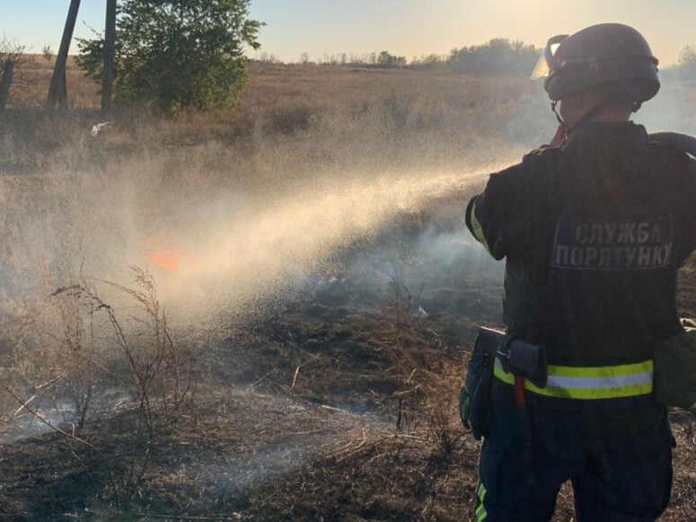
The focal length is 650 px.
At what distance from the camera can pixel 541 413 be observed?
194 centimetres

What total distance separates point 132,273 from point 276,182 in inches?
163

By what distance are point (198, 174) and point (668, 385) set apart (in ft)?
29.4

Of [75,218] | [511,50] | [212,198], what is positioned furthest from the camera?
[511,50]

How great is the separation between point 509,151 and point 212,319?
1227 cm

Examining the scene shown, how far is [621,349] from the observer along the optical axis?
1.92 metres

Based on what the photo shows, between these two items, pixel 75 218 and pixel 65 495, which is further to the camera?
pixel 75 218

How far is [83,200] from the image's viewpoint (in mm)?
8363

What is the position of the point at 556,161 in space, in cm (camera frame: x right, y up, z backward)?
(60, 29, -187)

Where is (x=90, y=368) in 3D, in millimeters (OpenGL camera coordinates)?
(-1534, -640, -3841)

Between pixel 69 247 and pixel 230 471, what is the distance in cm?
424

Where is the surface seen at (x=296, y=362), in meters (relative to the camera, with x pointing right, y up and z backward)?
(-0.41, -0.82, -5.24)

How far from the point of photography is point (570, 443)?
1.93 m

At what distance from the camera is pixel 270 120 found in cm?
1901

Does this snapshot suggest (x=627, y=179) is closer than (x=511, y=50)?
Yes

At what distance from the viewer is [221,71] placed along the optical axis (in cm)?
1928

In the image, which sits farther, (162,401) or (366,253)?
(366,253)

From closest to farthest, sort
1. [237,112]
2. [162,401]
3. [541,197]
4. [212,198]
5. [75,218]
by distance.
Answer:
1. [541,197]
2. [162,401]
3. [75,218]
4. [212,198]
5. [237,112]

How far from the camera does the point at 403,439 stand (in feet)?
11.8

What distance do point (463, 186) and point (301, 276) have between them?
4.93 metres

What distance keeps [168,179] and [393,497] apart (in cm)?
777

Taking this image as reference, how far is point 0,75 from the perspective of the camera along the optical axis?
1615cm

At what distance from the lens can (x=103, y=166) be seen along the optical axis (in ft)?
37.3
